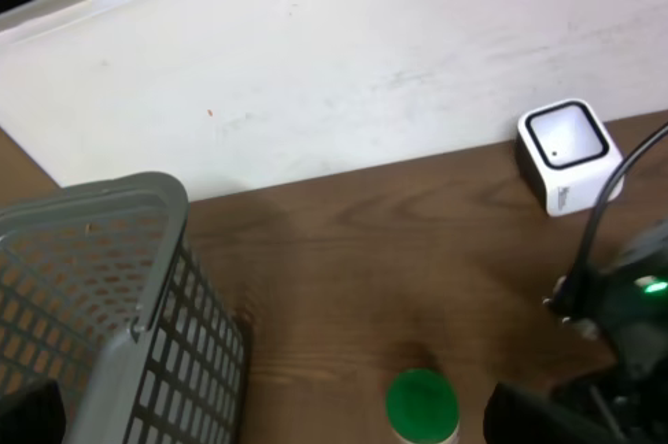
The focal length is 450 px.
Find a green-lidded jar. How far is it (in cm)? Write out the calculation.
Pixel: (421, 398)
Edge pixels: (388, 413), (458, 413)
Size in the image = 458 - 388 = 70 px
Physical size ≈ 6.2 cm
Depth = focal length · physical size / size in the image = 450 · 6.2 / 70 = 39.9 cm
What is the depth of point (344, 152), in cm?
71.4
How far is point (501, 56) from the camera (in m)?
0.563
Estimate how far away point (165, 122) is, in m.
0.701
